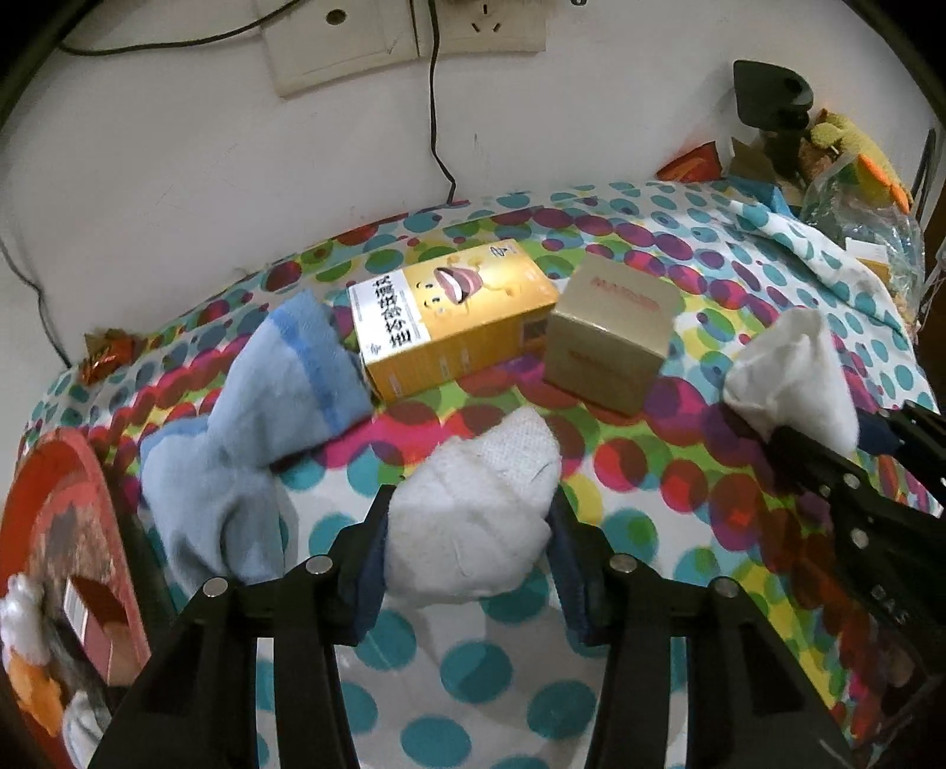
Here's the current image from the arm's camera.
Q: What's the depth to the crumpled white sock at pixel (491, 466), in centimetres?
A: Depth: 10 cm.
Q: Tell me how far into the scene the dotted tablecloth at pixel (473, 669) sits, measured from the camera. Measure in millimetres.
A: The dotted tablecloth at pixel (473, 669) sits about 99 mm away.
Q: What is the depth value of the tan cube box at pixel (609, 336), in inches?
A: About 5 in.
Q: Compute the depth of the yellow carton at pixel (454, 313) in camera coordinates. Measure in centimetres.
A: It's roughly 14 cm from the lens.
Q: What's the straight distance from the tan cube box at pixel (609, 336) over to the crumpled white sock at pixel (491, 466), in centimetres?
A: Roughly 6 cm.
